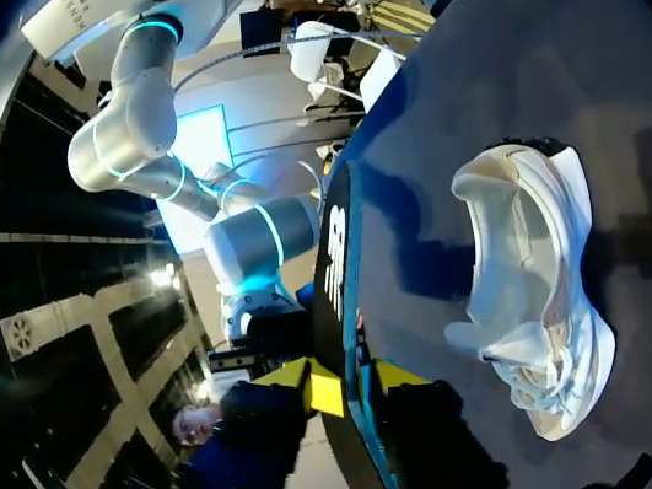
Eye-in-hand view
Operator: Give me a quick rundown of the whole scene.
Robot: A white sneaker sits on a dark grey surface at the right, next to a gripper with yellow and black fingers. A white and grey robot arm with glowing blue rings is on the left, with a bright panel and white chairs behind it. A person's face is partly visible at the lower left.
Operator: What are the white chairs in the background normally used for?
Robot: They're for sitting on.
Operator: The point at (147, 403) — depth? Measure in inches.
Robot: 130.4 inches
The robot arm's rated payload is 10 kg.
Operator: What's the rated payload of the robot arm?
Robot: The robot arm's rated payload is 10 kg.
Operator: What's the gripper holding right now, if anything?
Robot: It's holding a thin, dark, flat piece with a blue edge and white markings, which looks like an insole.
